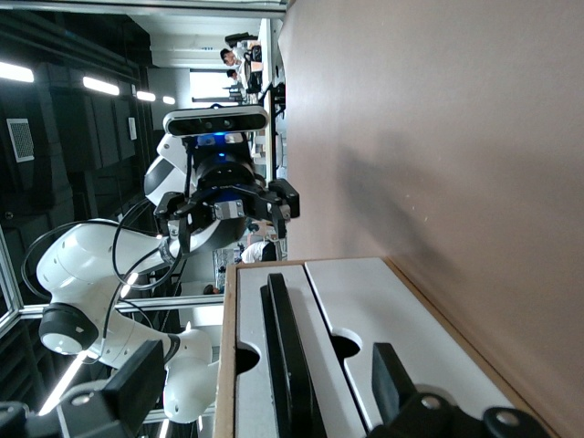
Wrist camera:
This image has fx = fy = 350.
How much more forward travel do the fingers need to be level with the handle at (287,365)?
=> 4.5 centimetres from the fingertips.
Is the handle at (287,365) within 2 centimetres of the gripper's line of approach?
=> No.
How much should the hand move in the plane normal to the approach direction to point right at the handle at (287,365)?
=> Move 0.7 centimetres right and 3.3 centimetres down.
